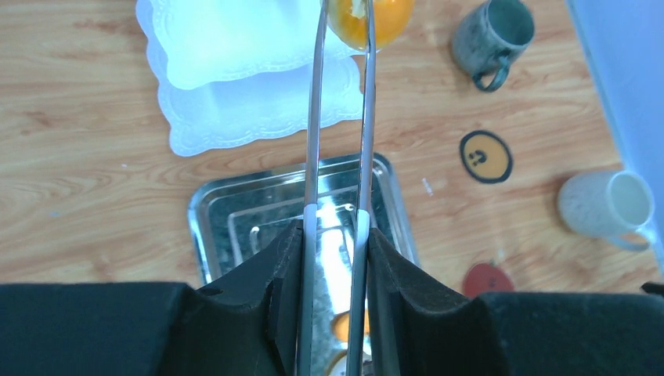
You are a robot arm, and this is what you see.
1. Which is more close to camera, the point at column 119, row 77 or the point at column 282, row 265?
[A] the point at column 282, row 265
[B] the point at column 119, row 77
[A]
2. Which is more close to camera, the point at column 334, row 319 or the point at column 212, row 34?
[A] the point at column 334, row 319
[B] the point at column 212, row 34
[B]
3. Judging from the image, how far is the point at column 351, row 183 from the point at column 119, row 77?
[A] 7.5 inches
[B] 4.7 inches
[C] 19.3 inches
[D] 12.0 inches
[D]
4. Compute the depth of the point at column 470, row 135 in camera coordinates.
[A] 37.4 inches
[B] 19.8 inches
[B]
